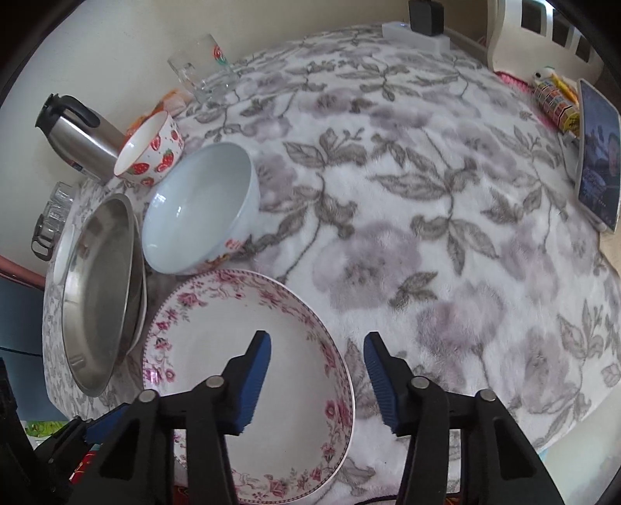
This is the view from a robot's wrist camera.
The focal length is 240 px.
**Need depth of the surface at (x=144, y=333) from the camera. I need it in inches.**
7.9in.

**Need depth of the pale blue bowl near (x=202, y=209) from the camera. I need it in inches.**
7.6in.

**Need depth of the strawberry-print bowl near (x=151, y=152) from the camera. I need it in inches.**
8.4in.

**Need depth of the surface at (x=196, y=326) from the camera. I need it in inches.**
7.1in.

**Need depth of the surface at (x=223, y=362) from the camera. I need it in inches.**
6.7in.

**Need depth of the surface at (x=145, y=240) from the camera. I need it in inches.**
6.5in.

